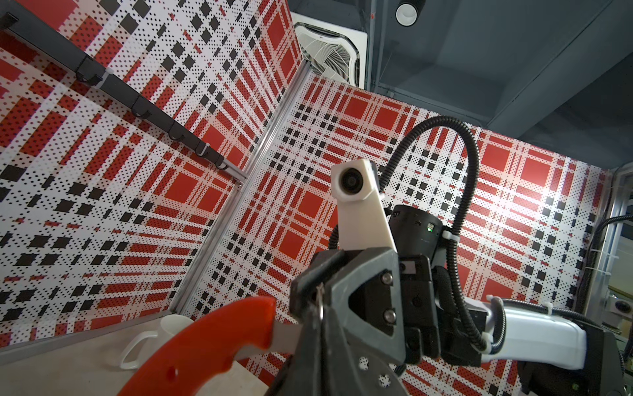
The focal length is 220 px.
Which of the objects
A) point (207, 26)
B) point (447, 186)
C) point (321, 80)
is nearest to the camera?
point (207, 26)

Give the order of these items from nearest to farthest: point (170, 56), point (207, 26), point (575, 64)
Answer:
point (170, 56), point (207, 26), point (575, 64)

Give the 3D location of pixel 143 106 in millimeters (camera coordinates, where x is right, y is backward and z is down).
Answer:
(-318, -398, -149)

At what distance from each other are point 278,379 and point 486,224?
772 mm

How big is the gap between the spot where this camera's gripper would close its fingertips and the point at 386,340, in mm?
55

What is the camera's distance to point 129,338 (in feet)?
1.695

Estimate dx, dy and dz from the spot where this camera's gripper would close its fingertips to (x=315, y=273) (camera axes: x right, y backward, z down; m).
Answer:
(-0.003, -0.031, -0.010)

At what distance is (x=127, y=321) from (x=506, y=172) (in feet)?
3.779

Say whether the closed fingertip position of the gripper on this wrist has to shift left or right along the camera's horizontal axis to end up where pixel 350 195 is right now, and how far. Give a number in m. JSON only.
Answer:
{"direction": "right", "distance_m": 0.026}

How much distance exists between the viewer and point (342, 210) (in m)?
0.200

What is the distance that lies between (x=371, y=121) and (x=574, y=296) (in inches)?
28.60

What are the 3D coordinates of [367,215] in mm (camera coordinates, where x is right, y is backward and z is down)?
(40, -192, 16)

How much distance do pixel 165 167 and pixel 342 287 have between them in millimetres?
584

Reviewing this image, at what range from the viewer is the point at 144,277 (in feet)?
1.996

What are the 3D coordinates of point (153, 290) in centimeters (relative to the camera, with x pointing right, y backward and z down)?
(-48.9, -64.8, 25.7)

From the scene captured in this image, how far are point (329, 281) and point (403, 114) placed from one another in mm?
795

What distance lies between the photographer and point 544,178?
2.175 feet

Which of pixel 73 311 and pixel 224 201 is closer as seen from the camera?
pixel 73 311

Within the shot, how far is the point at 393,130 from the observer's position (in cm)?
77.5

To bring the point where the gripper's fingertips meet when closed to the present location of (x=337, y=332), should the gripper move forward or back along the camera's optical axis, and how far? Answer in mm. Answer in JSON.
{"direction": "back", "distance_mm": 18}

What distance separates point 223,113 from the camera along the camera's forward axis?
0.616 m

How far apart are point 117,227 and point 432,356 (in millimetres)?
634

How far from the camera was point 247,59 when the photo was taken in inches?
24.27

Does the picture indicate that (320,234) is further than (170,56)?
Yes

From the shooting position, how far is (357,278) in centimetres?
12.1

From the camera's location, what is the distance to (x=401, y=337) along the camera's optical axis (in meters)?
0.137

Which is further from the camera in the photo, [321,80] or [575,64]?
[575,64]
